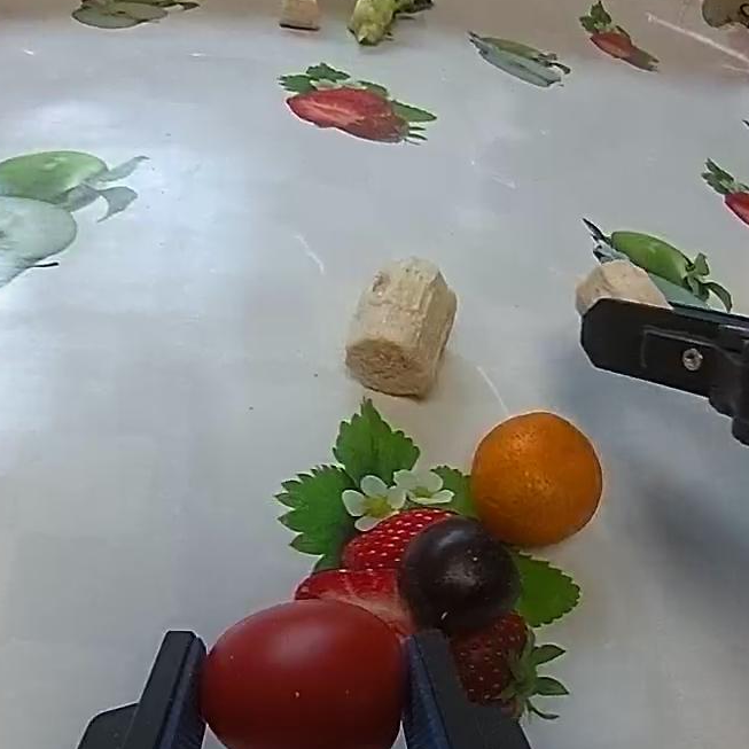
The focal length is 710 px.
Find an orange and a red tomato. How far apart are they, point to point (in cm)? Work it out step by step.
Orange: at (537, 480), depth ≈ 16.5 cm
Red tomato: at (307, 681), depth ≈ 10.5 cm
Difference in the image plane ≈ 6.4 cm
Depth difference = 16.5 − 10.5 = 6.0 cm
Total distance = √(difference in the image plane² + depth difference²) = √(6.4² + 6.0²) = 8.8 cm
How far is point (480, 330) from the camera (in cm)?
23.2
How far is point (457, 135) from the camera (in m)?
0.321
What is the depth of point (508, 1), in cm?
48.7
